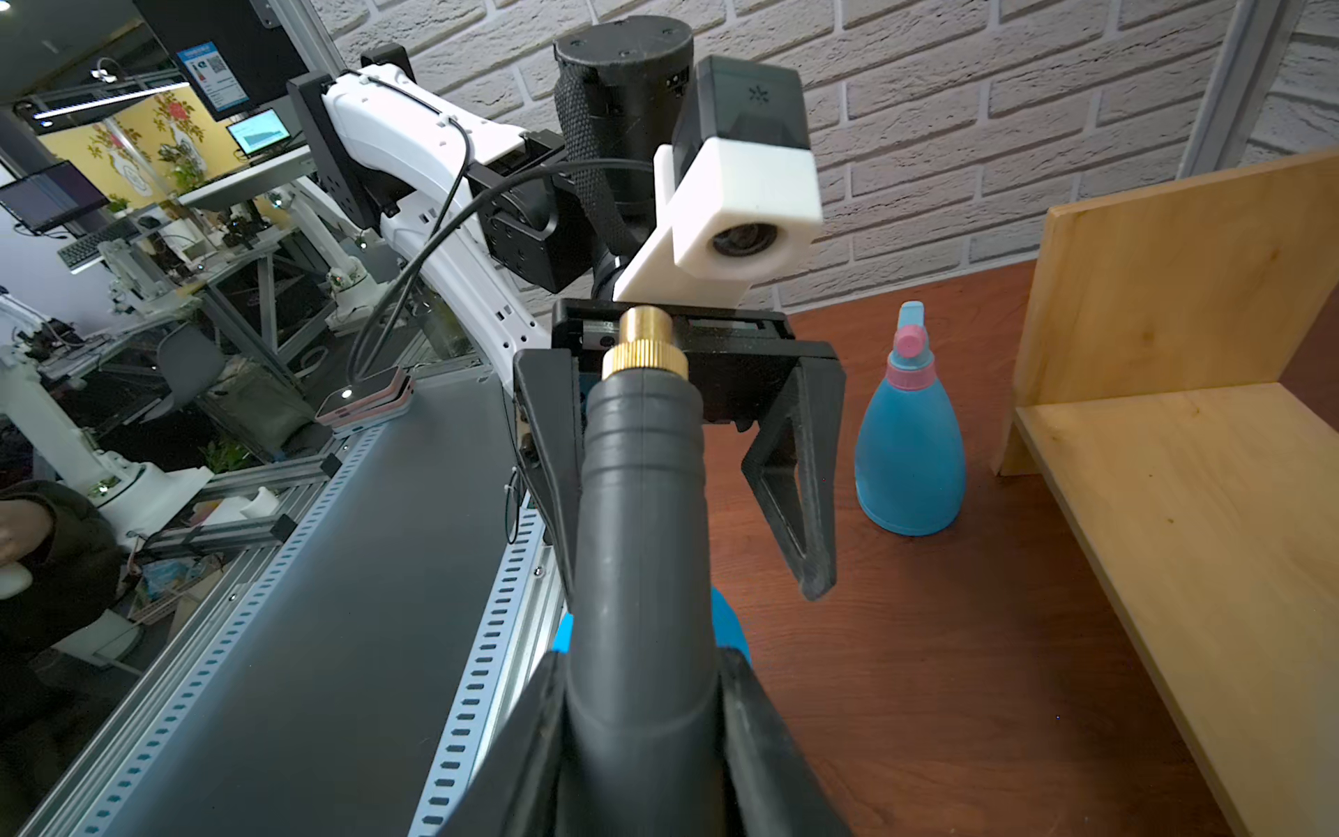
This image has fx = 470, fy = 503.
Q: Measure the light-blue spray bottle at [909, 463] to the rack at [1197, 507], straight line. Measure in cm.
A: 15.3 centimeters.
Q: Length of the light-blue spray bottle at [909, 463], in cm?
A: 18.8 centimeters.
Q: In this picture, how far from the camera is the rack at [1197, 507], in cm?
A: 28.4 centimeters.
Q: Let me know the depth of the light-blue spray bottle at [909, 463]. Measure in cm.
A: 36.1 centimeters.
